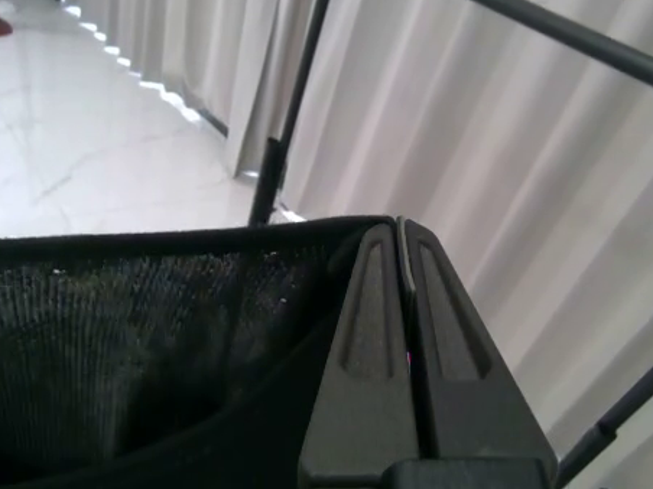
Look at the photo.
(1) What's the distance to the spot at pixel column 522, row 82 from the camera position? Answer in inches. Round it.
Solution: 50 in
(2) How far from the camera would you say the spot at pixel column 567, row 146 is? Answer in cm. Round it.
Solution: 120 cm
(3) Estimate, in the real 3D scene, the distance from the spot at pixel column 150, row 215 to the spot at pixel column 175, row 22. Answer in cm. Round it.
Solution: 119 cm
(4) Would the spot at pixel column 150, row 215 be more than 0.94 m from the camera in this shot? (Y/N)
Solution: Y
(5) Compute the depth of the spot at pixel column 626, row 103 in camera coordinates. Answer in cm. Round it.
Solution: 108 cm
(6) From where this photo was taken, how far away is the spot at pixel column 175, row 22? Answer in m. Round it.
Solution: 2.42 m
